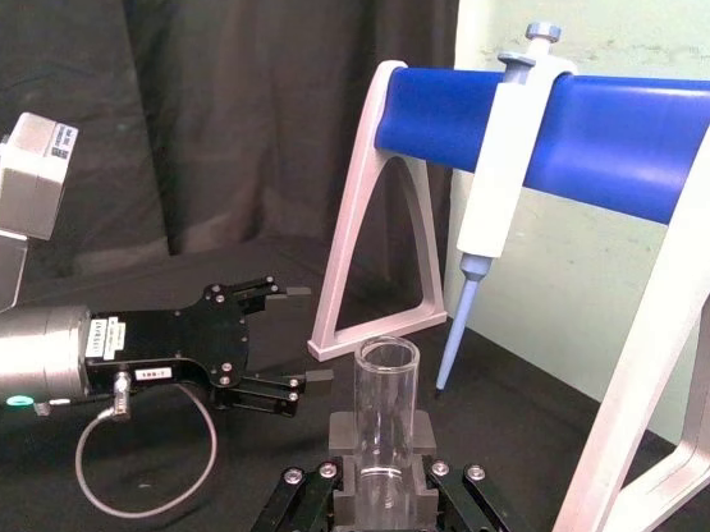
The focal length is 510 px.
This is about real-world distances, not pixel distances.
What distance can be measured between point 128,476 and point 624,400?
32.9 cm

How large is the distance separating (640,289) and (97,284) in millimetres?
728

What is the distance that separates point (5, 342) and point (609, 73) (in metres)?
0.719

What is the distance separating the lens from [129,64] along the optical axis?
2.017ft

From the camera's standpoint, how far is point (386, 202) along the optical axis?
0.871m

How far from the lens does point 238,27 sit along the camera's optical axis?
67.5 centimetres

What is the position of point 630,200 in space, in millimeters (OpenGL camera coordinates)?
(145, 35, -268)

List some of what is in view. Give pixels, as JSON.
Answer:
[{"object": "test tube", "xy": [385, 404]}]

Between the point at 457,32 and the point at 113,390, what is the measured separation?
2.418ft

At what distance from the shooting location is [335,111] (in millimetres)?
771

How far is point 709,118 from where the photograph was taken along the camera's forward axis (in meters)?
0.239

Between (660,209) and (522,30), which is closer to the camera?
(660,209)

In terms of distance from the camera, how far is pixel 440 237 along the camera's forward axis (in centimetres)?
91.8

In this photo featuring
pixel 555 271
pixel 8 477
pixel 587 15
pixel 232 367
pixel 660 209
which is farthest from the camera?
pixel 555 271

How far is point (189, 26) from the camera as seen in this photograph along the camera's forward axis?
25.45 inches

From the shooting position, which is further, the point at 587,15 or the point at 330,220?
the point at 330,220

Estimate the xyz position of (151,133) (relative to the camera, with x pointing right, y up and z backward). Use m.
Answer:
(-0.270, 0.176, -0.661)

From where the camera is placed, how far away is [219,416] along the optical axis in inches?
16.53
